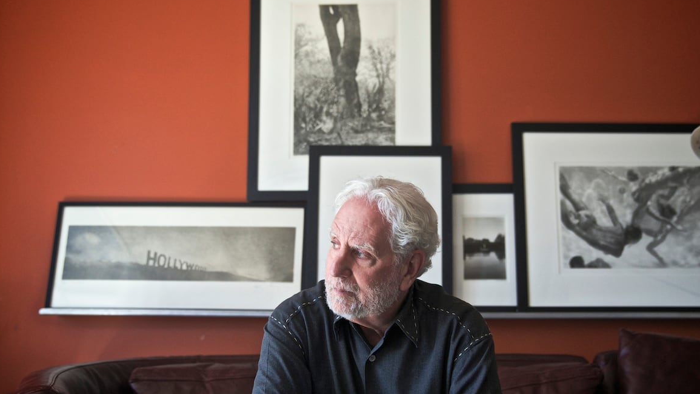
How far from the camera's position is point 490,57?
2989 millimetres

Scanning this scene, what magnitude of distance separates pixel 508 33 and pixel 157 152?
5.66 feet

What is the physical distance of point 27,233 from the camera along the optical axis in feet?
9.91

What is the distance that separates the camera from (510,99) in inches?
116

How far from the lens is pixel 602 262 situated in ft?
9.16

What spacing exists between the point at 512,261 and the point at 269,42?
1.50 meters

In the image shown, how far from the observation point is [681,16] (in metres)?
2.95

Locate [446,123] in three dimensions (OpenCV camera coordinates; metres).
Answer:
(0.45, -0.34, 2.96)

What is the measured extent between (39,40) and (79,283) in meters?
1.18

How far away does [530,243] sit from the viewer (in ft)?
9.27

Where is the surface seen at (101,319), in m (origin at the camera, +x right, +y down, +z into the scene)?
(-1.11, 0.55, 2.96)

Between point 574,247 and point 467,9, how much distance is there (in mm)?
1208

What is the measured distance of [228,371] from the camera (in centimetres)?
236

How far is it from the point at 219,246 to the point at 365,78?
101 centimetres

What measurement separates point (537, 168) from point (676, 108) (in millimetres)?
708

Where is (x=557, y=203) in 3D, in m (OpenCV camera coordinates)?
(0.92, 0.03, 2.85)

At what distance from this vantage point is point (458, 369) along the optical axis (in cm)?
176

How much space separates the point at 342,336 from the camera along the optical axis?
72.9 inches
